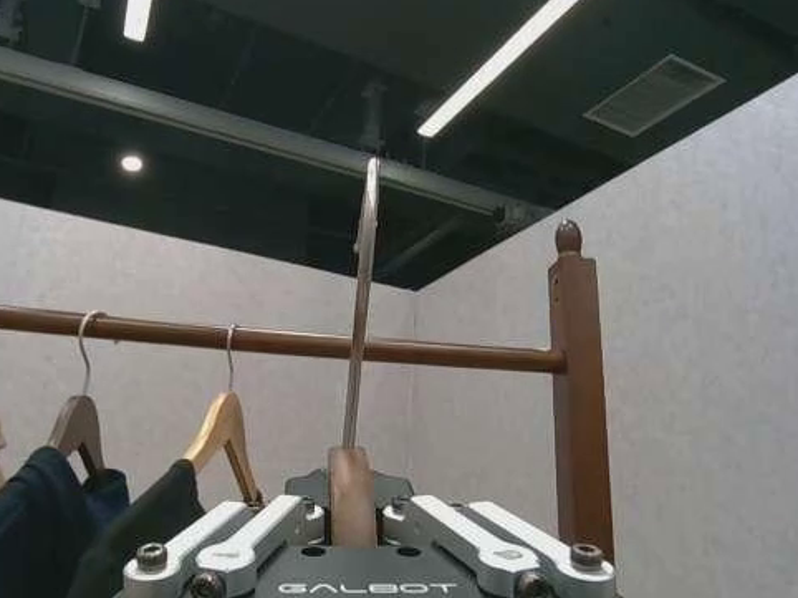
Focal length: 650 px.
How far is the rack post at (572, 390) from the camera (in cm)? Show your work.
Actual size ≈ 4.6 cm
Opposite edges: (554, 392), (603, 389)
Apparent size = √((603 - 554)² + (392 - 389)²) = 49 px
Distance = focal length · actual size / apparent size = 650 · 4.6 / 49 = 61.0 cm
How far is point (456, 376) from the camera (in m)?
2.305
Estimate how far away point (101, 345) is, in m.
2.169
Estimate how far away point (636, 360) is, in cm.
159.0
